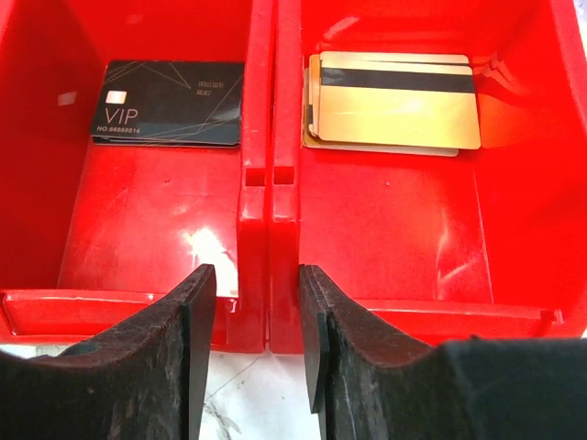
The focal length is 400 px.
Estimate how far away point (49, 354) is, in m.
0.185
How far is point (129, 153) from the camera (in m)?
0.224
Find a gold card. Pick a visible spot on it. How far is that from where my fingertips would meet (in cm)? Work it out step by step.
Where the fingertips would meet: pixel (258, 271), depth: about 14.9 cm
Gold card: pixel (391, 103), depth: about 21.9 cm
Forward = object depth - fingertip depth = 21.9 - 14.9 = 7.0 cm
Right of the fingertips: about 7.0 cm
Down from the fingertips: about -8.4 cm
Straight-line distance = sqrt(forward^2 + right^2 + down^2) = sqrt(7.0^2 + 7.0^2 + (-8.4)^2) = 13.0 cm
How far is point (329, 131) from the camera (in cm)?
21.5
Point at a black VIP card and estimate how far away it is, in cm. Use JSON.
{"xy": [169, 103], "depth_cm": 22.9}
